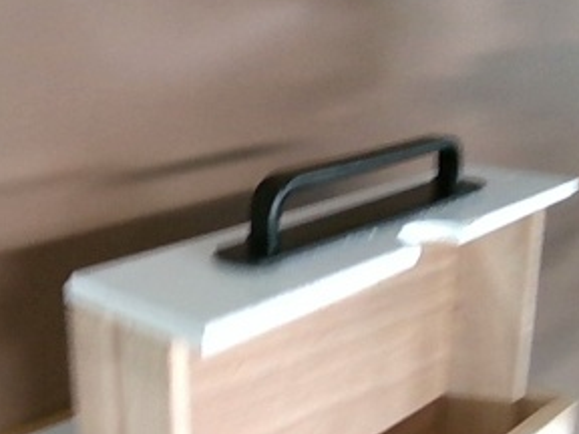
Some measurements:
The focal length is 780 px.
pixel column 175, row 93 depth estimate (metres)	0.492
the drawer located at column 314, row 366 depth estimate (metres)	0.501
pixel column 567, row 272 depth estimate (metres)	1.206
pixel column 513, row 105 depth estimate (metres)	0.916
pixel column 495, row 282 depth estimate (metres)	0.605
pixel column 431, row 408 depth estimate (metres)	0.643
